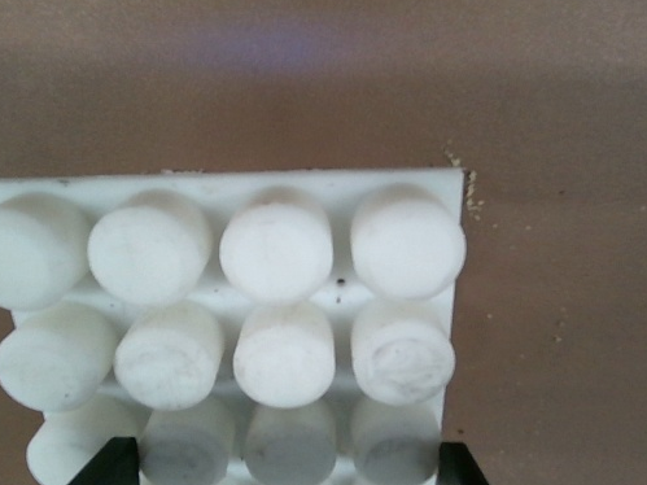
[request] Give me the range from the camera to the spot at pixel (333, 343).
A. 5.8 in
B. 33.7 in
C. 18.7 in
D. 10.4 in
[reply] A
[request] What's the straight distance from the spot at pixel (429, 197) over to the spot at pixel (519, 188)? Use inches.
[reply] 1.3 in
[request] I'm wondering how far the spot at pixel (333, 343) is from the spot at pixel (538, 78).
A. 11.0 in
B. 3.5 in
C. 2.0 in
D. 6.2 in
[reply] B
